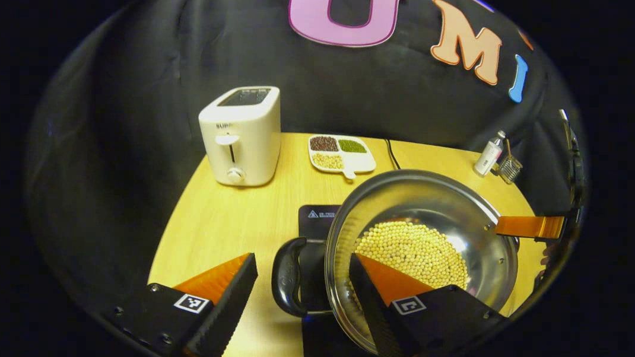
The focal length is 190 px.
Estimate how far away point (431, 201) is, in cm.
20.9
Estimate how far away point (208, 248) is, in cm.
23.6
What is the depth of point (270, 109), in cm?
27.9
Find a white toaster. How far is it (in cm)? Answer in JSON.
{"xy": [240, 120], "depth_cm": 24.8}
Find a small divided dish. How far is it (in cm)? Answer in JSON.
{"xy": [340, 153], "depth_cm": 43.7}
